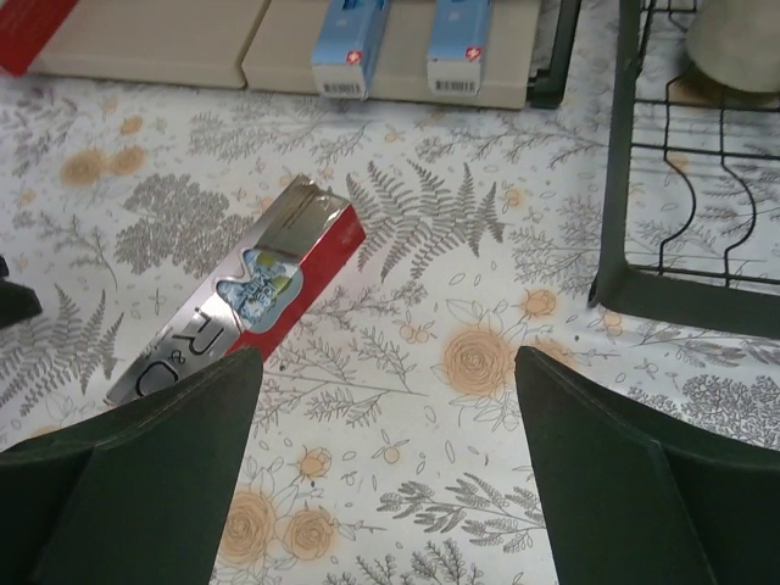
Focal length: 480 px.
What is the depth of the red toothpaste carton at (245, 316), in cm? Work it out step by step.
Actual size ≈ 6.1 cm
Opposite edges: (205, 281), (278, 344)
Apparent size = sqrt((278 - 205)^2 + (344 - 281)^2) = 96 px
Depth = focal length * actual size / apparent size = 480 * 6.1 / 96 = 30.5 cm
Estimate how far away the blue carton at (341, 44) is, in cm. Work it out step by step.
Actual size ≈ 4.6 cm
Opposite edges: (318, 39), (378, 53)
Apparent size = sqrt((378 - 318)^2 + (53 - 39)^2) = 62 px
Depth = focal length * actual size / apparent size = 480 * 4.6 / 62 = 35.6 cm
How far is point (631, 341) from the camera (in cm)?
29.1
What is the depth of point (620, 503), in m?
0.080
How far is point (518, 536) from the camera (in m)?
0.260
